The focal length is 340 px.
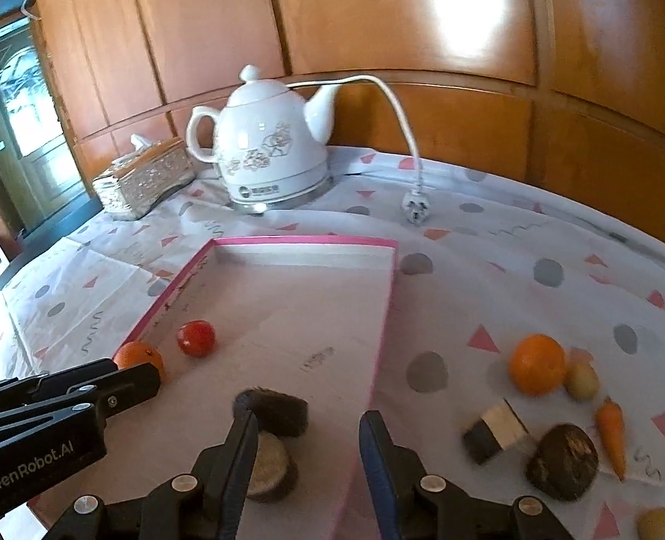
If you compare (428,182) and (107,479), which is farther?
(428,182)

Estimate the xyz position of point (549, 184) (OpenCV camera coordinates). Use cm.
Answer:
(29.1, -12.8, 37.9)

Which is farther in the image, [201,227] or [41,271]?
[41,271]

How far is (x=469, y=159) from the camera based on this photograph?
0.430m

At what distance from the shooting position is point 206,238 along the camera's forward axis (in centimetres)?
39.2

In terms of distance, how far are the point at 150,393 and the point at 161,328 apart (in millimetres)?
131

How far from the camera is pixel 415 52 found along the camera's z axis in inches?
14.93

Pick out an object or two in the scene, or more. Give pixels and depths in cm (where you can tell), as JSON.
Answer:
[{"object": "pink-rimmed tray", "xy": [376, 330]}, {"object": "pale cut disc", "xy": [270, 464], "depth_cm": 14.0}, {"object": "yellowish ball", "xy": [655, 526]}, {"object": "dark round fruit", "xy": [562, 462], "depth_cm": 12.9}, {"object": "two-tone block", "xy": [495, 431], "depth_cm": 14.5}, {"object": "carrot", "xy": [611, 434]}]

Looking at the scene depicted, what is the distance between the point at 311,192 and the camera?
1.463 feet

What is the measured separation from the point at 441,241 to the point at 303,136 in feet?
0.698

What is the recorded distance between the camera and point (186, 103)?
64.7 centimetres

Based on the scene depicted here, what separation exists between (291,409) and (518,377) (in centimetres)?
14.5

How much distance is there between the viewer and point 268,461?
141 millimetres

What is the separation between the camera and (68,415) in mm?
74

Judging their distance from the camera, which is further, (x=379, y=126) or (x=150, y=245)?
(x=379, y=126)

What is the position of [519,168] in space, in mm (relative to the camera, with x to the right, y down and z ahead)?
(252, -147, 395)

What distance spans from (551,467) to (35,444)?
0.740 feet

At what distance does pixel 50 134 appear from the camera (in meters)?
2.577
